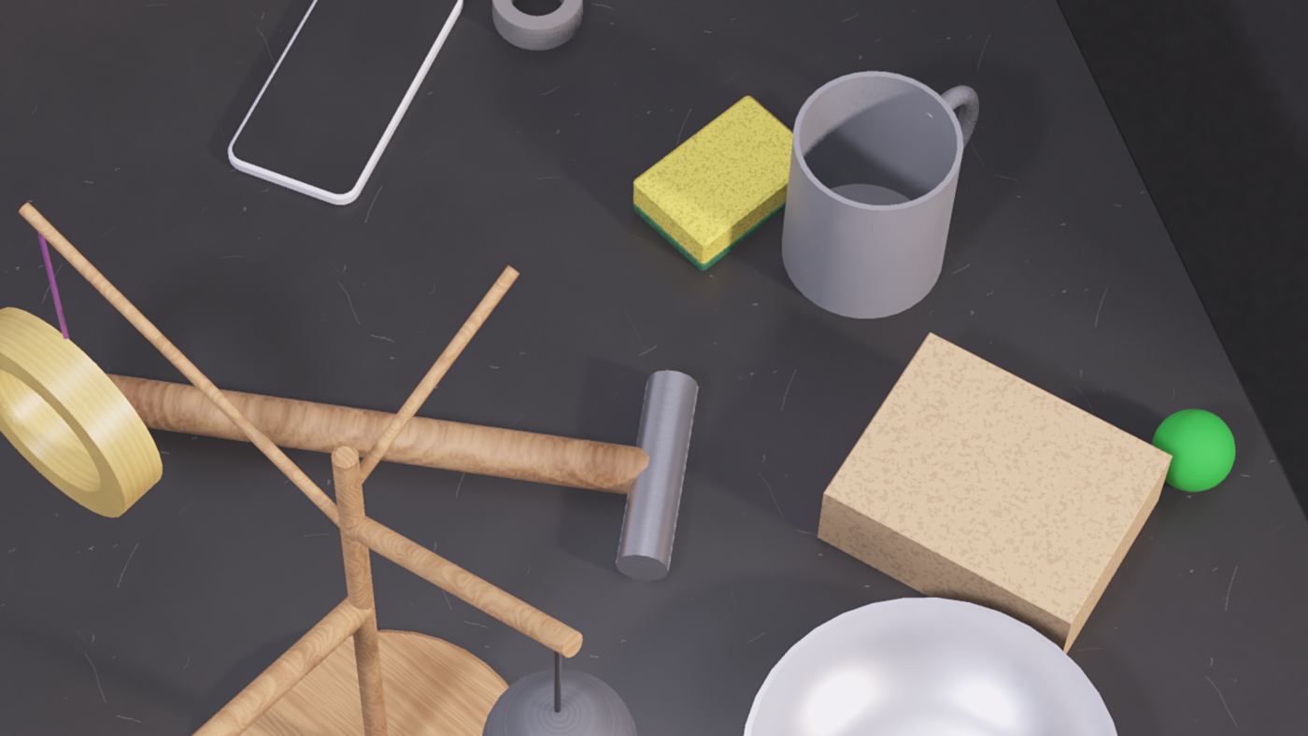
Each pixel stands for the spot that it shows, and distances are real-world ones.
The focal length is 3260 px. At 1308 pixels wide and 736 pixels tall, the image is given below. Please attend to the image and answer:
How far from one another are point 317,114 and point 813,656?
43.4cm

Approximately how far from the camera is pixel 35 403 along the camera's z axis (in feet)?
5.068

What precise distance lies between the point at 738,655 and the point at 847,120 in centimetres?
29.8

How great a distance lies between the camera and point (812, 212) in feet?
5.543

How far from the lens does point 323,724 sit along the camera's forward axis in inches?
63.07

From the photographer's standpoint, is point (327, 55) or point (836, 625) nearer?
point (836, 625)

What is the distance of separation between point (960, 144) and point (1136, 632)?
266 mm

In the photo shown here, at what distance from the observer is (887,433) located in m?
1.656

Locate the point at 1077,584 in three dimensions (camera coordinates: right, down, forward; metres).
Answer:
(0.210, 0.107, 1.614)

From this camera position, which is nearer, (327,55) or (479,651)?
(479,651)

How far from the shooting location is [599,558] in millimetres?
1670

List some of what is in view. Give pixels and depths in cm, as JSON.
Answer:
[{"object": "sponge", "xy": [718, 183], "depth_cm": 175.9}, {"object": "ball", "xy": [1196, 449], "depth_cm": 166.5}]

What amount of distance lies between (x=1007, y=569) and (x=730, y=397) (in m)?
0.190

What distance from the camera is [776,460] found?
1702 millimetres

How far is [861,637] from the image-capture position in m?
1.612

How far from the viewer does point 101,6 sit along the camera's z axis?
184.5cm

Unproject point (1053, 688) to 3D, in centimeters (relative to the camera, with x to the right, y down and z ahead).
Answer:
(19.6, 15.8, 160.2)

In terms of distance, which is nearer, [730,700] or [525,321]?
[730,700]
